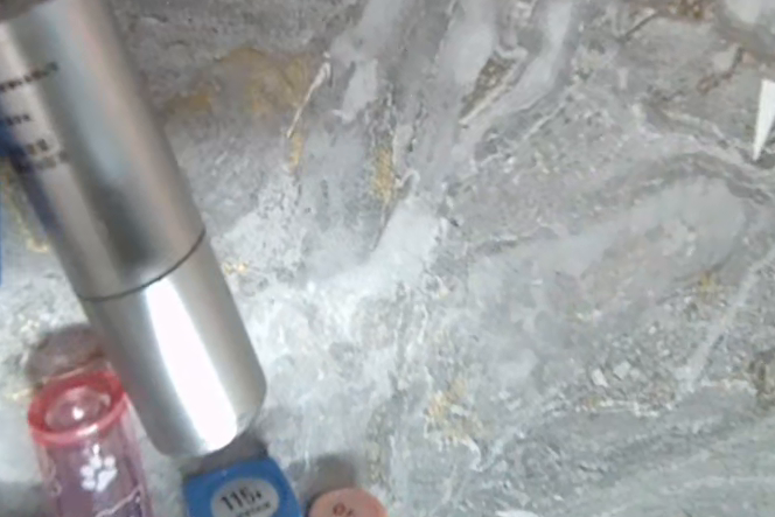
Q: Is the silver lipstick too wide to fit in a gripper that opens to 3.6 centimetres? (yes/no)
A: No
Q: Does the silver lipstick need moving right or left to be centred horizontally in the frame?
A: right
